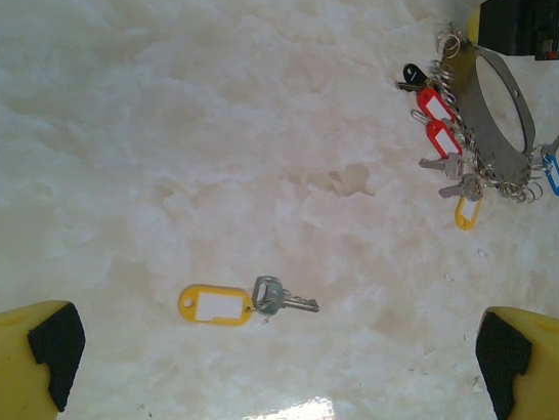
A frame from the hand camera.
If a vertical line through the gripper splits the frame and I delete the piece holding the red tag at (x=431, y=102), is it the right or left piece that gets deleted?
Answer:
right
To slide the red tag at (x=431, y=102) toward the centre of the photo, which side of it should you push on, right or left?
Answer:
right
